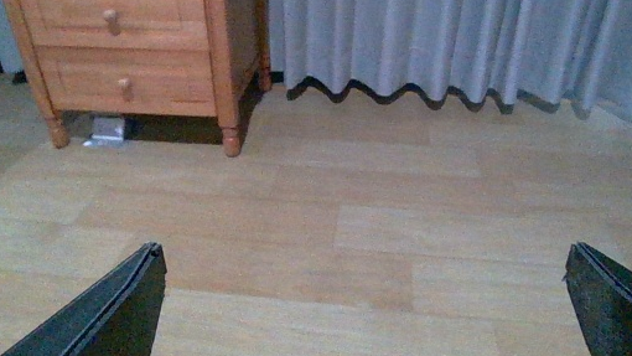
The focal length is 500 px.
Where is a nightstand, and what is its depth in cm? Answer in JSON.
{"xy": [136, 5], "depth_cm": 91.0}
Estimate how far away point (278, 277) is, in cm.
83.0
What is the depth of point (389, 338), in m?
0.724
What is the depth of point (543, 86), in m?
1.172
